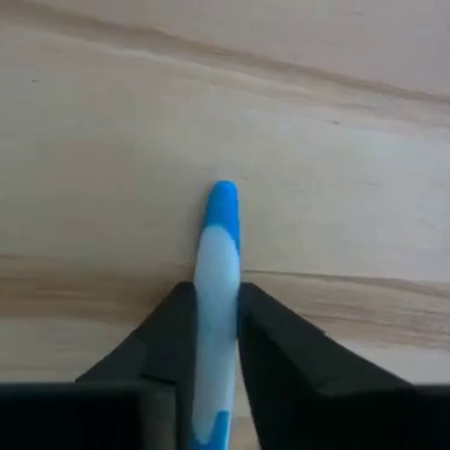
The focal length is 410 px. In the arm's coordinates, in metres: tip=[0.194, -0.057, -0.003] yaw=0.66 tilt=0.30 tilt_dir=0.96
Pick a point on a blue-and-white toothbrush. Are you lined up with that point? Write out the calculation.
Blue-and-white toothbrush: pixel (215, 270)
Spot straight below the gripper: (216, 299)
Gap right in the image ≈ -0.001 m
Gap up in the image ≈ 0.008 m
Image right, in the arm's axes = (cos(yaw), sin(yaw)) = (cos(0.66), sin(0.66)) = (0.790, 0.613)
Image up, in the arm's axes = (-sin(yaw), cos(yaw)) = (-0.613, 0.790)
Move = gap right × image right + gap up × image up = -0.001 × (0.790, 0.613) + 0.008 × (-0.613, 0.790) = (-0.006, 0.006) m
New position = tip + move = (0.194, -0.057) + (-0.006, 0.006) = (0.188, -0.051) m
Distance to move = √((-0.006)² + 0.006²) = 0.008 m
Lined up (within 0.02 m)? 0.008 < 0.02, so yes
